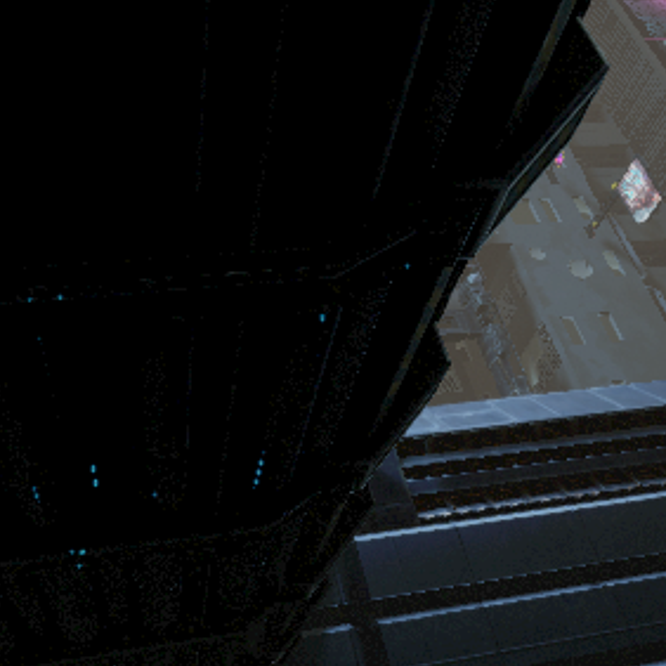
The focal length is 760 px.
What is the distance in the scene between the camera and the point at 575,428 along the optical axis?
1017 centimetres

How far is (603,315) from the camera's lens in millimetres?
29726

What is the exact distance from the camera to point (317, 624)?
748 centimetres

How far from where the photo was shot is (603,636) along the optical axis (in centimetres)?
780

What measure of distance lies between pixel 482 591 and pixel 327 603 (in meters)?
1.75

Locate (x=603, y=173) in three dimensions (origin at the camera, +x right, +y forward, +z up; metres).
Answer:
(11.88, 37.58, 6.58)

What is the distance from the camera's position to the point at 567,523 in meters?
8.63

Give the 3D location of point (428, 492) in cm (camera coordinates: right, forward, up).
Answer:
(113, 905, -197)

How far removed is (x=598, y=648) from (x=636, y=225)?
30.7m

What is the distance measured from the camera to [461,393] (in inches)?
1101

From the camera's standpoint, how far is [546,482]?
9.77m

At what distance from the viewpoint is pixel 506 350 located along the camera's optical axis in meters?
24.6

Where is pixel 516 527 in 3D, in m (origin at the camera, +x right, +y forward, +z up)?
(2.04, 8.46, -2.24)

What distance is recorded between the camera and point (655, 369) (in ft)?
92.9
